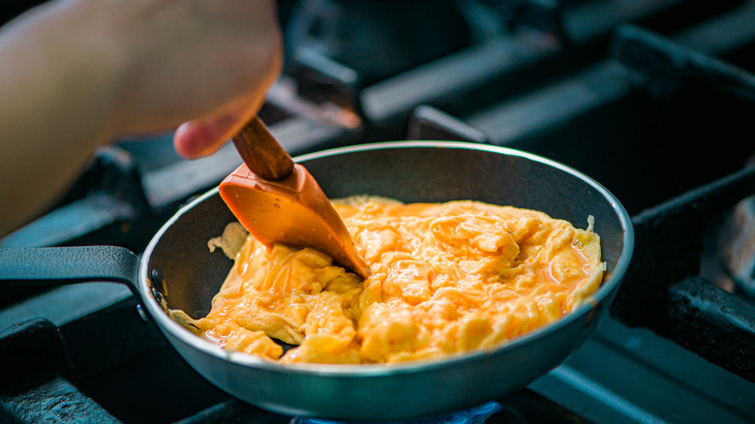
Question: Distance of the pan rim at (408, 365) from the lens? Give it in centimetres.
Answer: I'd say 31.0 cm.

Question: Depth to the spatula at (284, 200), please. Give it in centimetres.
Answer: 38.8 cm.

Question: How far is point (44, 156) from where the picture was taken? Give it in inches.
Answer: Approximately 11.7 in.

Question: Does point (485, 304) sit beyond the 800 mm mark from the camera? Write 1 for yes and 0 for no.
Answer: 0

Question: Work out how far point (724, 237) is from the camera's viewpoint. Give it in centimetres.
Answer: Around 53.3 cm.

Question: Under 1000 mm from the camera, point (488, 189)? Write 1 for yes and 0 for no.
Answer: 1

